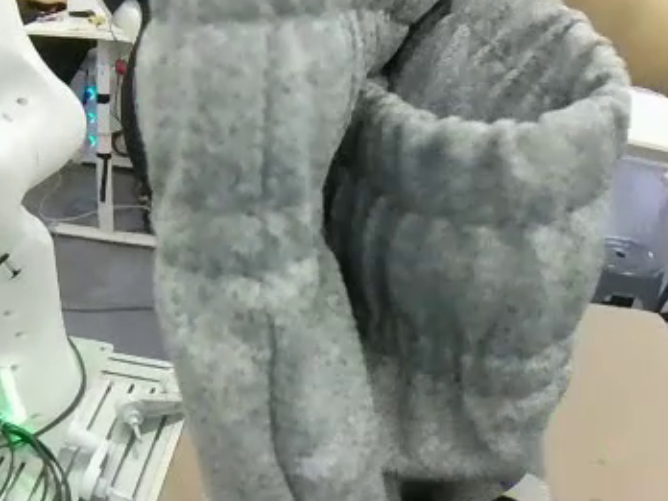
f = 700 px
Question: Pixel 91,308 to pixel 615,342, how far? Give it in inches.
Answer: Somewhere around 70.6 in.

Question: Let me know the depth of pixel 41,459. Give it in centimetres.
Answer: Approximately 74.1 cm.

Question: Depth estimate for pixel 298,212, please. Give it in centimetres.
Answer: Somewhere near 7.2 cm.

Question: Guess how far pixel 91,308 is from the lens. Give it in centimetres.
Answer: It's about 220.9 cm away.

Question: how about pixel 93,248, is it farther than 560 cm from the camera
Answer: no

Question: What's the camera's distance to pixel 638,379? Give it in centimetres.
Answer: Approximately 78.4 cm.

